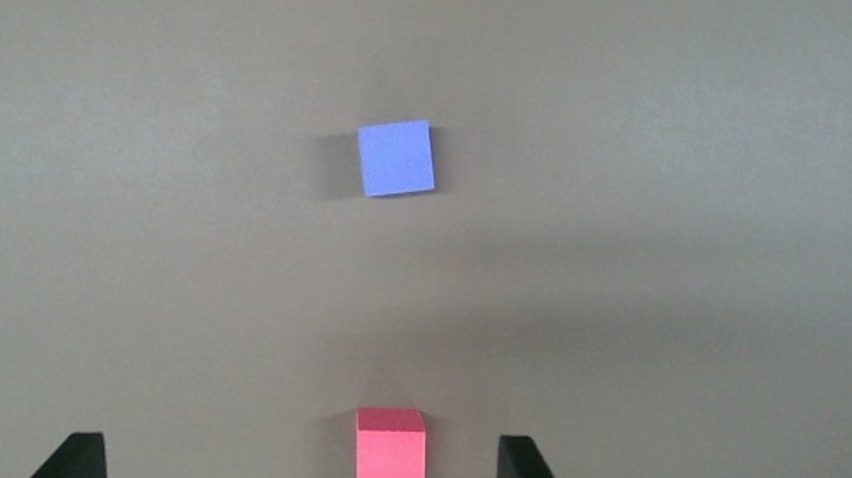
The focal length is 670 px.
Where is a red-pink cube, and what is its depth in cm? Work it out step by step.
Location: (390, 430)
Opposite edges: (357, 453), (424, 453)
Apparent size = 424 - 357 = 67 px
True size: about 6.0 cm
Depth = focal length * true size / apparent size = 670 * 6.0 / 67 = 60.0 cm
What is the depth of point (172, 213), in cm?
63.9
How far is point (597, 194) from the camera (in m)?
0.639
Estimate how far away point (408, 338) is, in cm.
64.9
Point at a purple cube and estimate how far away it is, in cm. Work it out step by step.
Location: (396, 155)
Opposite edges: (362, 161), (431, 155)
Apparent size = sqrt((431 - 362)^2 + (161 - 155)^2) = 69 px
True size: about 6.0 cm
Depth = focal length * true size / apparent size = 670 * 6.0 / 69 = 58.3 cm
